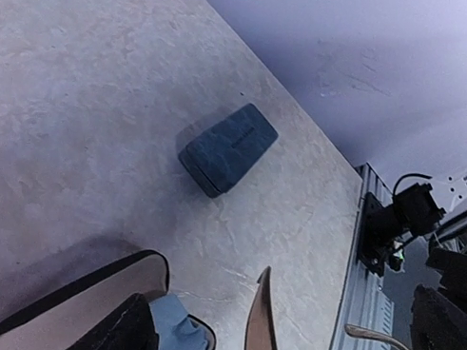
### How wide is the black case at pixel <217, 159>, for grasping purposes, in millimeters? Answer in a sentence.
To grasp the black case at pixel <217, 159>, the gripper must open about 65 mm.

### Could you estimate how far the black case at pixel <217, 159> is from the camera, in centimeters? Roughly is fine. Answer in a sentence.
The black case at pixel <217, 159> is at a depth of 36 cm.

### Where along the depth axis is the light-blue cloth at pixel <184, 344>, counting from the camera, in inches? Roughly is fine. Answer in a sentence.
Looking through the camera, the light-blue cloth at pixel <184, 344> is about 9 in away.

